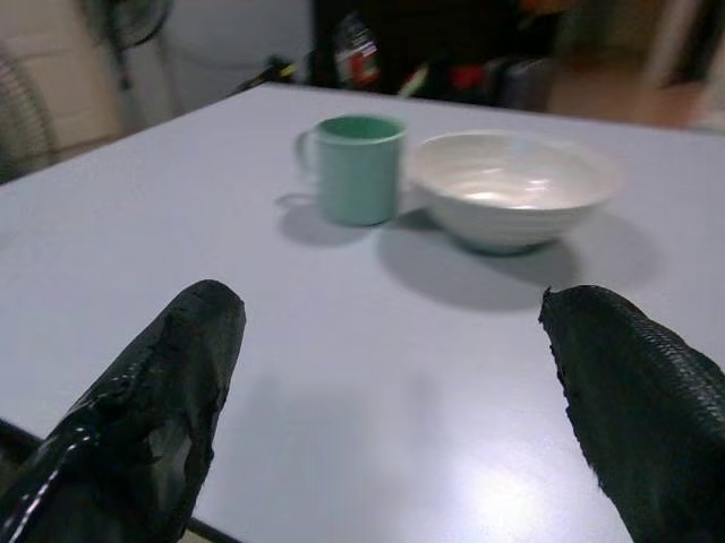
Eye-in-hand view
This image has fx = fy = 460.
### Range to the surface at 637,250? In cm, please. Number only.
36.1

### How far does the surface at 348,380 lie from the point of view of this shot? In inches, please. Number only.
10.2

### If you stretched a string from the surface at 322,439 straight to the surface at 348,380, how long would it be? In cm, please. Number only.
3.9

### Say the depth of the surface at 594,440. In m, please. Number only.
0.083

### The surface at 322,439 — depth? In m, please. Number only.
0.229

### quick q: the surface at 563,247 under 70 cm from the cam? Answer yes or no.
Yes.

